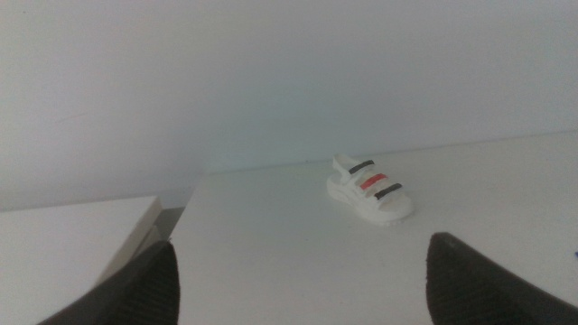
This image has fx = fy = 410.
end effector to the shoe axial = 328 mm
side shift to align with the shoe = Right by 91 mm
